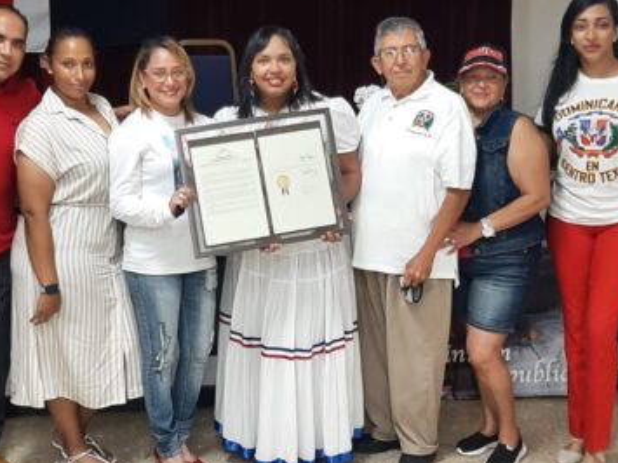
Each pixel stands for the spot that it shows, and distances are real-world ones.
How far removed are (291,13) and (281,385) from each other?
4272 millimetres

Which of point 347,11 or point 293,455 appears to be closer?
point 293,455

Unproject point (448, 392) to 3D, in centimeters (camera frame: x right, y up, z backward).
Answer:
(49, -57, -340)

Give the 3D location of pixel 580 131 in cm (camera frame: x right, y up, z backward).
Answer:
(73, 27, -263)

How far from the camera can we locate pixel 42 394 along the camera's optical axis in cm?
255

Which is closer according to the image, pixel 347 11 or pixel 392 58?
pixel 392 58

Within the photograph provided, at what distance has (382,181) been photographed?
99.7 inches

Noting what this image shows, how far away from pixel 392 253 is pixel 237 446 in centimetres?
73

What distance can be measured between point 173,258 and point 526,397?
1.57 meters

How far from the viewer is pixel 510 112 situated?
260 cm

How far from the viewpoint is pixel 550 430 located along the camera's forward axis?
3150 mm

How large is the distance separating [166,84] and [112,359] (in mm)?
762

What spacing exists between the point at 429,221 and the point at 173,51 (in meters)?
0.80

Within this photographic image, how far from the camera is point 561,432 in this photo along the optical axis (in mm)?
3134

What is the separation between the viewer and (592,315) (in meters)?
2.70

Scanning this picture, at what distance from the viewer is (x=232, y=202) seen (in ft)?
7.79

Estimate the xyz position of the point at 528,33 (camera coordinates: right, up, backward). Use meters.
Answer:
(1.51, 1.36, -6.71)

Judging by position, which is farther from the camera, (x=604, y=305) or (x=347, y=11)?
(x=347, y=11)

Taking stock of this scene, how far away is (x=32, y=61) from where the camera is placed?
610 cm

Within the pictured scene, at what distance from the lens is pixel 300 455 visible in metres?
2.67

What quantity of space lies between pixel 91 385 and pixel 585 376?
1400 mm
